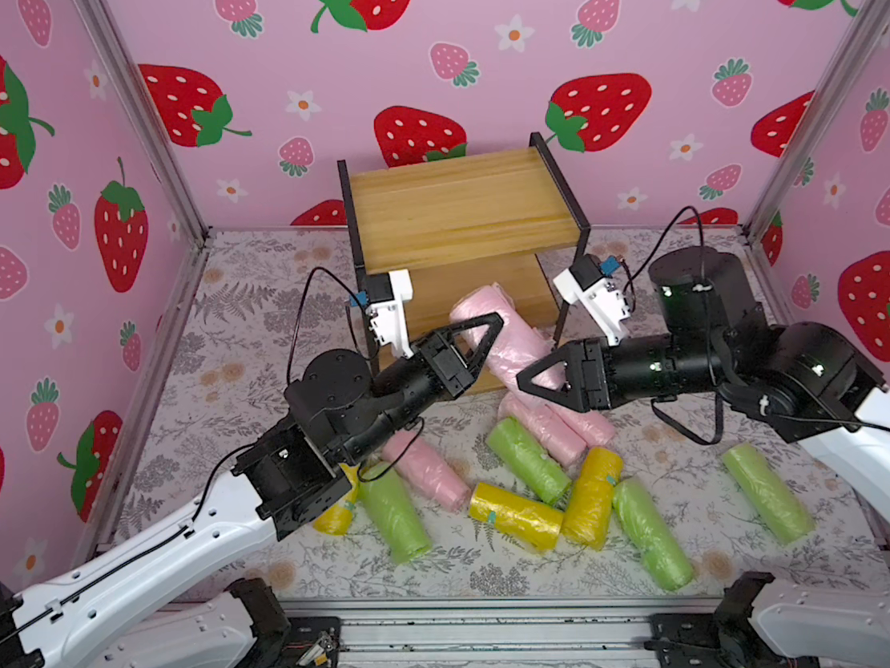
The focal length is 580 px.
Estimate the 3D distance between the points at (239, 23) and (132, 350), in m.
0.585
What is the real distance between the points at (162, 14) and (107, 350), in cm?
55.0
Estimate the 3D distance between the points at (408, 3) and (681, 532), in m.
0.896
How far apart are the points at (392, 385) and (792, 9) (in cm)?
87.5
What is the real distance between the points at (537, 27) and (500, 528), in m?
0.772
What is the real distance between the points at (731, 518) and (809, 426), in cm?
52.2
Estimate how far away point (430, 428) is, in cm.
95.3
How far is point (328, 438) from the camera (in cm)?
50.2
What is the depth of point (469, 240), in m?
0.752
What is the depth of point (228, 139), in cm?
109.6
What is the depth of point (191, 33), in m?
0.933
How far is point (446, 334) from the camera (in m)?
0.581
